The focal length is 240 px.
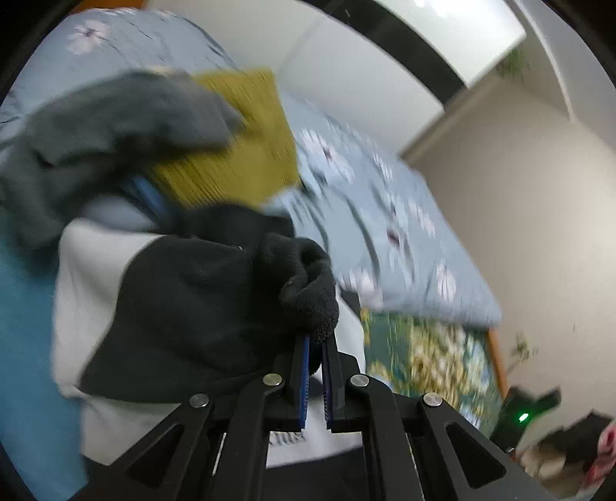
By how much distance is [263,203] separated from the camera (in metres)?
0.332

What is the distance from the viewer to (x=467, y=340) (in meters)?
0.632

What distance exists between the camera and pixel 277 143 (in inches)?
14.36

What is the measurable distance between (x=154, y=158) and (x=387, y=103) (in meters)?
1.317

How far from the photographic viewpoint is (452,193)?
74.68 inches

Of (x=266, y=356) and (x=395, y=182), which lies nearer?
(x=266, y=356)

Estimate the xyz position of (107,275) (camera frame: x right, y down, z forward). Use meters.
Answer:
(-0.144, 0.005, 0.122)

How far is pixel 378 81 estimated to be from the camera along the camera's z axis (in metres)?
0.942

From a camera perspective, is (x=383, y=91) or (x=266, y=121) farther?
(x=383, y=91)

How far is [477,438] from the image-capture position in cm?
4.2

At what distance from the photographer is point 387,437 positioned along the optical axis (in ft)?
0.160

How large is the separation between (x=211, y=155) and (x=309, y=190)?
230mm

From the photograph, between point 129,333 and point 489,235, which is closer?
point 129,333

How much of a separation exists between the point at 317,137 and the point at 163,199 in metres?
0.599

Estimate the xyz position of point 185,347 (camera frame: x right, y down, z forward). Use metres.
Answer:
(-0.076, 0.048, 0.124)

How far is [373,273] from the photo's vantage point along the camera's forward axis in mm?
423

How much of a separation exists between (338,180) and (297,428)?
0.573 meters
